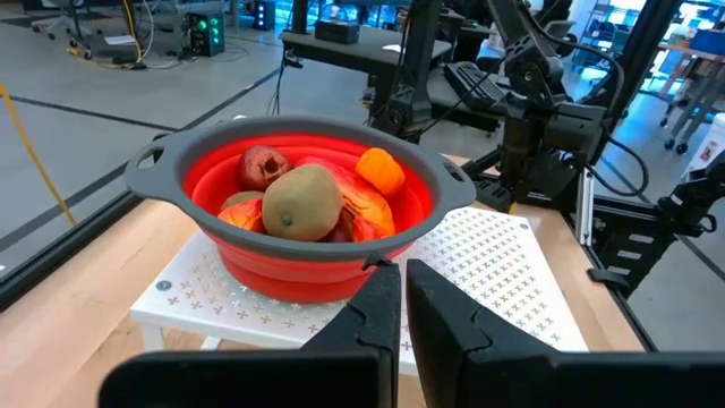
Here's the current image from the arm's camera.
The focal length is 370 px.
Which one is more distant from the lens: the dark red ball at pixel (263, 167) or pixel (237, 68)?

pixel (237, 68)

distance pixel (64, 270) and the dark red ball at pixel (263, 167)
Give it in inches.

approximately 12.6 inches

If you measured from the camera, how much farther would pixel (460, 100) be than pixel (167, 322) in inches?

approximately 31.5 inches

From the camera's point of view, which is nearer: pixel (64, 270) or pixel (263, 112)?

pixel (64, 270)

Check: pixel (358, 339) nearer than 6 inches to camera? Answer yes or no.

yes

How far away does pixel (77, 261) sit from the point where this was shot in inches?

approximately 17.1 inches

